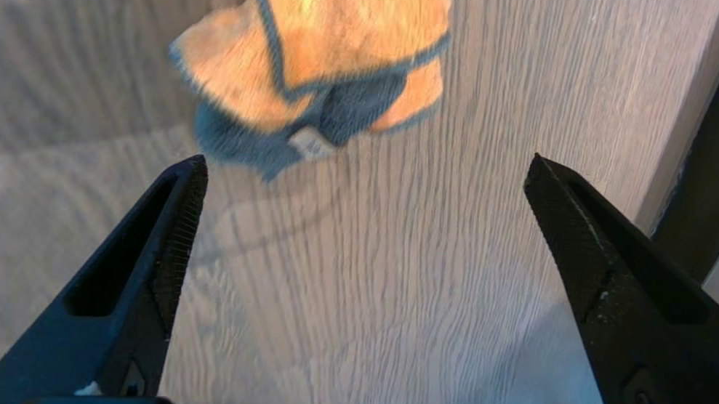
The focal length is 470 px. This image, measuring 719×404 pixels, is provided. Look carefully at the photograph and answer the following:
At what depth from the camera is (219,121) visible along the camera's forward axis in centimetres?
21.0

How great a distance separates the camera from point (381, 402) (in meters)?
0.45

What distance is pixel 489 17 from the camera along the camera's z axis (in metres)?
0.24

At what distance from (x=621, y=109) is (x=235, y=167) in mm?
262

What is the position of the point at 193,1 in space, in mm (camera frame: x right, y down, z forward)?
(-72, -87, 194)

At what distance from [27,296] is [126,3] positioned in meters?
0.17

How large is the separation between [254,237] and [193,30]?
0.13 metres

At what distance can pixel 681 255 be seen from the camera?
0.42 meters

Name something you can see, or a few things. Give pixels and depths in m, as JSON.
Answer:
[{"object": "cloth", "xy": [331, 25], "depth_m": 0.169}]

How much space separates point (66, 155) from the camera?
0.21m

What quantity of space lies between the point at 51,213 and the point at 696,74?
0.41 metres

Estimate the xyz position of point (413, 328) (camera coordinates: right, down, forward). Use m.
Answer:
(0.043, 0.104, 0.395)

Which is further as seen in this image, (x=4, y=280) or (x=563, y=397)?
(x=563, y=397)

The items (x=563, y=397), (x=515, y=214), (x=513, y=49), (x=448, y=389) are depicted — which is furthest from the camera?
(x=563, y=397)

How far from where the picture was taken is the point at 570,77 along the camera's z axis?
289 millimetres

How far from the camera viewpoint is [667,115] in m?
0.35

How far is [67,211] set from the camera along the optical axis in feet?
0.73

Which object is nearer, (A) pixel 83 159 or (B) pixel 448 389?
(A) pixel 83 159
